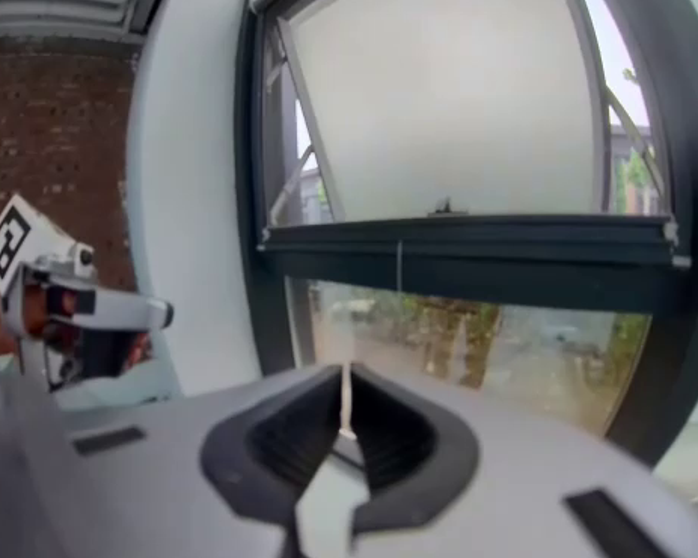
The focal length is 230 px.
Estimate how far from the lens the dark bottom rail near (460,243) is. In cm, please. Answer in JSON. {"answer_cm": 30.6}
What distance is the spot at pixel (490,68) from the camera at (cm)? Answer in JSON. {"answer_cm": 34.3}
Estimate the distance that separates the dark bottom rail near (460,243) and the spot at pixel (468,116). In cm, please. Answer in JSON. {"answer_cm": 39.0}
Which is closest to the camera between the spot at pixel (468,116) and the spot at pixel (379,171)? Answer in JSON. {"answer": "spot at pixel (468,116)"}
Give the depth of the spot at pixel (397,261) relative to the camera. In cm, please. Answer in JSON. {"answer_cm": 37.6}
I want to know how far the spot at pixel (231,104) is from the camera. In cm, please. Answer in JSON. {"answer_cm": 49.8}
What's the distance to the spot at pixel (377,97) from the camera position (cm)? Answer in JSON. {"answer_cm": 52.2}
